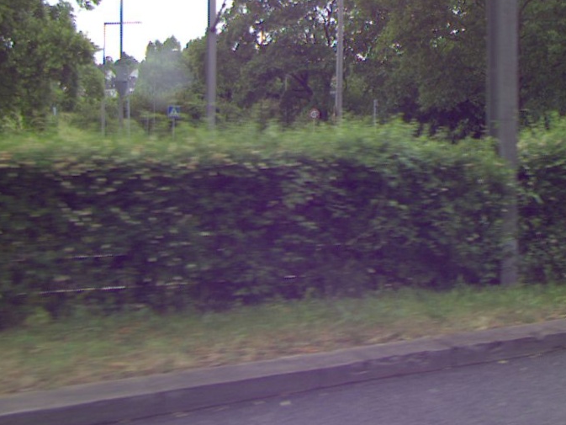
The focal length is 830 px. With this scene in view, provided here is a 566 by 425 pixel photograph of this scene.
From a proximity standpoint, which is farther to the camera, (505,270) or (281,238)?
(505,270)

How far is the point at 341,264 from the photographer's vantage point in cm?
724

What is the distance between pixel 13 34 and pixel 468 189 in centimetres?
2958

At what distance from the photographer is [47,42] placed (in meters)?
33.3

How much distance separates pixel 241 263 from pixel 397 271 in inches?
62.1

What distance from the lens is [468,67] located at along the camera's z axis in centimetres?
3790

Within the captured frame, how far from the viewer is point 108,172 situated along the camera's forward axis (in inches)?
239

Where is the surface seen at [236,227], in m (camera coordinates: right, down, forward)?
(-0.37, 0.11, 6.66)

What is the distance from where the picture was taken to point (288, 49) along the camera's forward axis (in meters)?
55.4

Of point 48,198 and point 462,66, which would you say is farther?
point 462,66

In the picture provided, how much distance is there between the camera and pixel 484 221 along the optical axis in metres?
7.61

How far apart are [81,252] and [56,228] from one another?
1.11 feet

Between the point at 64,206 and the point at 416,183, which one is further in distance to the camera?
the point at 416,183

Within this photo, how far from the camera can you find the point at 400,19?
118ft

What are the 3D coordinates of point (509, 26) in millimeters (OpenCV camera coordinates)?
(2178, -1717, 7822)

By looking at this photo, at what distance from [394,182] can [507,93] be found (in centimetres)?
158

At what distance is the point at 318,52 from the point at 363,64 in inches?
138

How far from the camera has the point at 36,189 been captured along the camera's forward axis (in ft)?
19.5

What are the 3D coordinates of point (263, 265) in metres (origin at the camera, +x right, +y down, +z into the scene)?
(-0.15, 0.41, 6.85)

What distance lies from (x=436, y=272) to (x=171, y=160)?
285cm

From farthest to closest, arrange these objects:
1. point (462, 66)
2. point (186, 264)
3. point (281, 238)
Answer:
point (462, 66), point (281, 238), point (186, 264)

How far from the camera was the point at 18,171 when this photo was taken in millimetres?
5803

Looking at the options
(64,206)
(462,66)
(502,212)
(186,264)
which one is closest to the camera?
(64,206)
